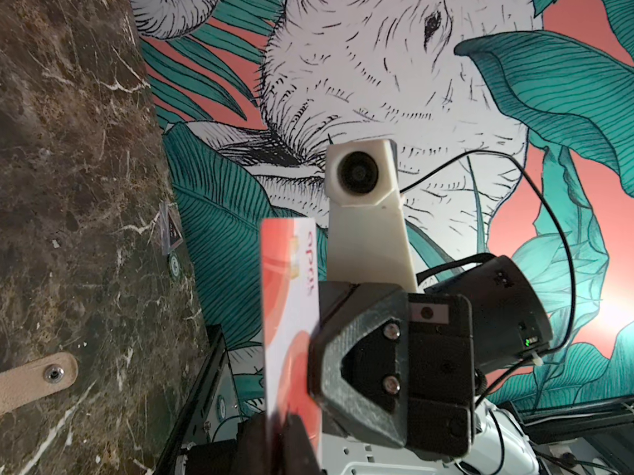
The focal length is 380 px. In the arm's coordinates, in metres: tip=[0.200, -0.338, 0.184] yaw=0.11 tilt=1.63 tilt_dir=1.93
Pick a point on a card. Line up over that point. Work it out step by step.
Card: pixel (288, 292)
Going straight down, the gripper lands: left of the picture
Gap right in the picture ≈ -0.036 m (as if seen from straight overhead; perspective puts the point's pixel right of the landing spot)
Gap up in the picture ≈ -0.004 m
Picture right, in the arm's axes = (cos(yaw), sin(yaw)) = (cos(0.11), sin(0.11)) = (0.994, 0.110)
Picture up, in the arm's axes = (-sin(yaw), cos(yaw)) = (-0.110, 0.994)
Move = gap right · picture right + gap up · picture up = -0.036 · (0.994, 0.110) + (-0.004) · (-0.110, 0.994) = (-0.035, -0.008) m
New position = tip + move = (0.200, -0.338) + (-0.035, -0.008) = (0.165, -0.346) m
Length of the move = √((-0.035)² + (-0.008)²) = 0.036 m
Lined up to begin with (within 0.02 m)? 0.036 ≥ 0.02, so no
